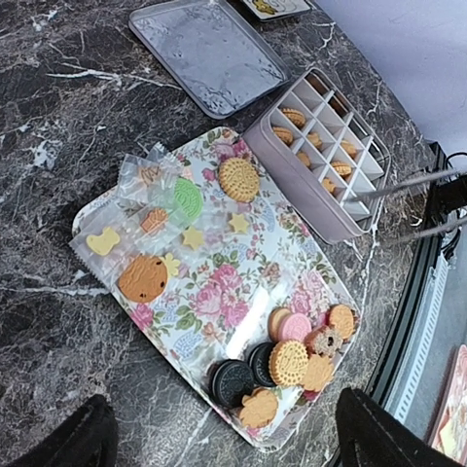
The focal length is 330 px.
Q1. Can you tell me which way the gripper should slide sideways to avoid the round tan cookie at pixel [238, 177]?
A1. Left.

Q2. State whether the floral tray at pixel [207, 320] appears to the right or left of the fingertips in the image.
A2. Left.

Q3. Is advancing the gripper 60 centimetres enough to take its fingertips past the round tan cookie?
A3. Yes.

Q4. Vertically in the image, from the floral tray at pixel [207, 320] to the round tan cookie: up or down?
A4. Up.

